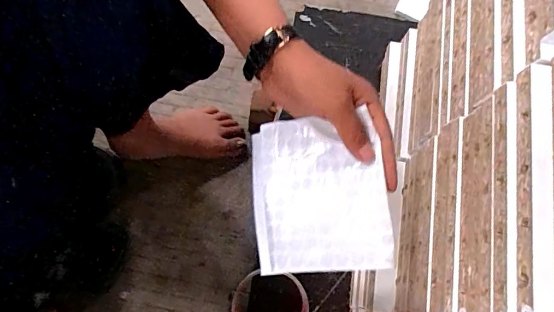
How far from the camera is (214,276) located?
620 millimetres

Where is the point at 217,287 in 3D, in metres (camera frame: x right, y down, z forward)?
(-0.091, 0.200, 0.617)

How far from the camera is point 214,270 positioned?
0.622 m

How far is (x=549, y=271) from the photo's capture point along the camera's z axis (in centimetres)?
21.9

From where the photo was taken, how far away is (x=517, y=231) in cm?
23.8

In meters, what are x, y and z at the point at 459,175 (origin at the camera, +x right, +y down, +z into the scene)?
(0.139, 0.015, 0.308)

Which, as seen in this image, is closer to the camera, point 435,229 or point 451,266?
point 451,266

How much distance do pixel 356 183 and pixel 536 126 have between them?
124mm

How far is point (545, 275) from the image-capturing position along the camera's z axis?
22.0 cm

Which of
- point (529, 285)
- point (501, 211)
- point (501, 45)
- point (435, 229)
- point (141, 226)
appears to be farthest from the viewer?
point (141, 226)

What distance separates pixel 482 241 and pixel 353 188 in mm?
94

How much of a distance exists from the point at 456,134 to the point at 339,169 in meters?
0.098

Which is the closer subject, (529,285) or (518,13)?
(529,285)

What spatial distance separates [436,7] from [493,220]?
247 mm

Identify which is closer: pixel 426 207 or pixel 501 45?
pixel 501 45

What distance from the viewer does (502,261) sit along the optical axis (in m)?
0.243

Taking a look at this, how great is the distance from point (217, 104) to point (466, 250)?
18.44 inches

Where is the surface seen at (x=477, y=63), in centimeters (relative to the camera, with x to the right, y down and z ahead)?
(15.2, -7.0, 30.6)

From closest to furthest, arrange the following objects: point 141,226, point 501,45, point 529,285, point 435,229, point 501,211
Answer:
point 529,285 → point 501,211 → point 501,45 → point 435,229 → point 141,226

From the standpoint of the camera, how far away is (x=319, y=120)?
33.5 cm

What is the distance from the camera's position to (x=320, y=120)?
1.097 ft

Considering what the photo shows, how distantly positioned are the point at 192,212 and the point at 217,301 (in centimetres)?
13.9

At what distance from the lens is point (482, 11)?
310mm
